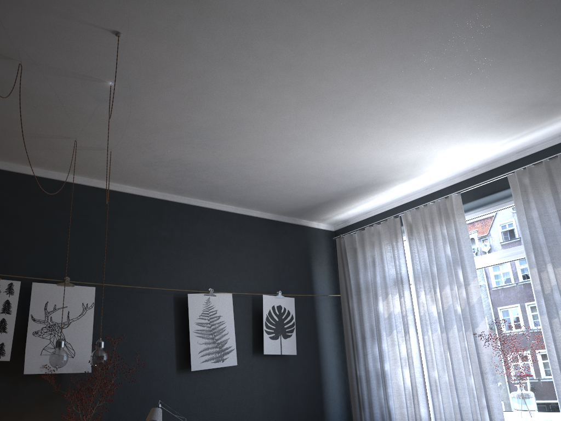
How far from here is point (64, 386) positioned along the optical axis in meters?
3.58

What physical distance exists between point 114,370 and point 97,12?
2683 mm

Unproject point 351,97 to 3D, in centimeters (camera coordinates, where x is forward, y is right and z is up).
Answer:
(319, 47, 79)

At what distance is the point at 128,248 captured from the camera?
419 cm

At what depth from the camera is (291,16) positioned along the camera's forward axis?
244 cm

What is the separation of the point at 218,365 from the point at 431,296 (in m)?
2.01

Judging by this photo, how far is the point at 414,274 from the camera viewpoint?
456 centimetres

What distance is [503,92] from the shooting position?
128 inches

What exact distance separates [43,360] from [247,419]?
1.87 meters

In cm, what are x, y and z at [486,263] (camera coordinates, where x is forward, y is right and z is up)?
(445, 188, -41)

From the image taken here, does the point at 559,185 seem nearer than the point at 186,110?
No

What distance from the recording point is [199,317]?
4.32m

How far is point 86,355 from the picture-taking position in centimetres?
364

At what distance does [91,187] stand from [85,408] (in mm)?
1788

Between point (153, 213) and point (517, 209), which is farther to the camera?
point (153, 213)

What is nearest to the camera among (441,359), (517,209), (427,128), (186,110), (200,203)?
(186,110)

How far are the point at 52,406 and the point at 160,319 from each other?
1039 millimetres

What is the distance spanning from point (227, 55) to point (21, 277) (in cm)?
222

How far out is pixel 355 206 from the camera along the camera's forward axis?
5.23 metres

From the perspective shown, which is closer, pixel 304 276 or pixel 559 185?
pixel 559 185

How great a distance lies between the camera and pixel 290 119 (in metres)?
3.41

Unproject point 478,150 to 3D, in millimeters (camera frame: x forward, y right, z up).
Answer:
(4072, 1660, 568)

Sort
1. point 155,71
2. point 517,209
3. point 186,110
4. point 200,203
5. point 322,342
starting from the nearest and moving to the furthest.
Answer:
point 155,71
point 186,110
point 517,209
point 200,203
point 322,342
